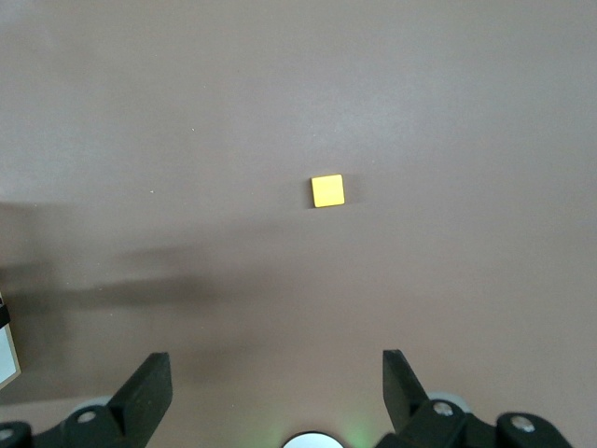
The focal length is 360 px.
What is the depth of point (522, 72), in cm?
62.1
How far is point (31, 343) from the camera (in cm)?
71.7
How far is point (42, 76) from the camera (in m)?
0.63
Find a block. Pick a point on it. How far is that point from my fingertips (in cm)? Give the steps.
Where the fingertips would meet: pixel (277, 356), depth: about 16.4 cm
Block: pixel (326, 189), depth: about 63.1 cm
Forward = object depth - fingertip depth = 63.1 - 16.4 = 46.7 cm
Right of the fingertips: about 5.6 cm
Down from the fingertips: about -12.2 cm
Distance = sqrt(forward^2 + right^2 + down^2) = sqrt(46.7^2 + 5.6^2 + (-12.2)^2) = 48.6 cm
